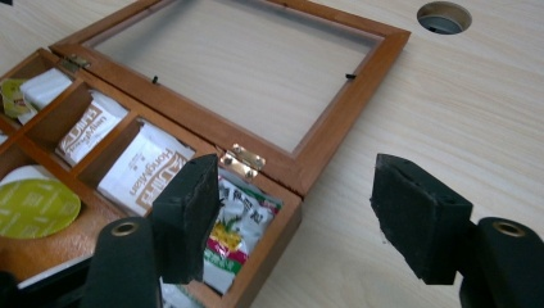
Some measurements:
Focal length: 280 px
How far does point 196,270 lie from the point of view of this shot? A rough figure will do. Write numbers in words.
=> Seven centimetres.
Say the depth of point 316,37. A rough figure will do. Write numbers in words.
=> Twenty-eight centimetres.
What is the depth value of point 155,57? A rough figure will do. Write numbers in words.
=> Twenty-nine centimetres.
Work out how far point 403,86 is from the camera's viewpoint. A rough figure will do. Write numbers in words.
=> Twenty-four centimetres.
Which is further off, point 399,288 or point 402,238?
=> Point 399,288.
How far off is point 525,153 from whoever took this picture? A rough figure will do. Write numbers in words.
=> Twenty centimetres.
